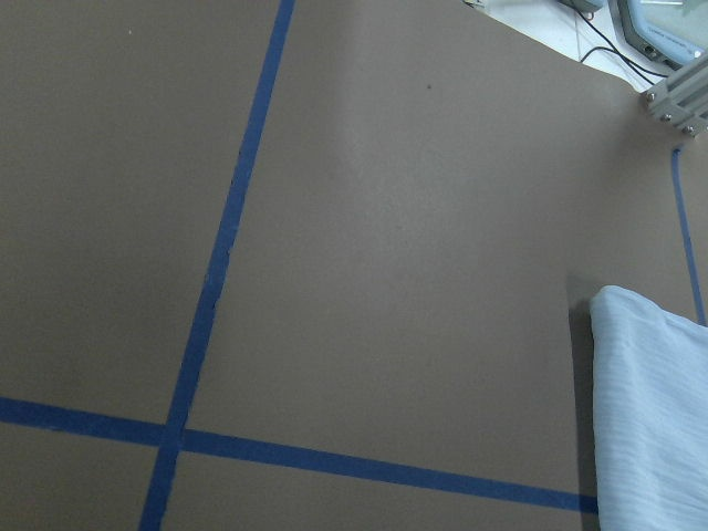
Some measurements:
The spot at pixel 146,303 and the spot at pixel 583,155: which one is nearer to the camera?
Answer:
spot at pixel 146,303
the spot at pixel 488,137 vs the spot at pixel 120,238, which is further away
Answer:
spot at pixel 488,137
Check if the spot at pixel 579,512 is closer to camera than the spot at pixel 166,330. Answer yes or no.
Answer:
No
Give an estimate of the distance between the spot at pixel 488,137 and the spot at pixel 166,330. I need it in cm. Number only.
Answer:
28.3
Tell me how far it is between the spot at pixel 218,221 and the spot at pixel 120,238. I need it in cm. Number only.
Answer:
5.1
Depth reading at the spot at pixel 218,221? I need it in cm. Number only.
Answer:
28.6
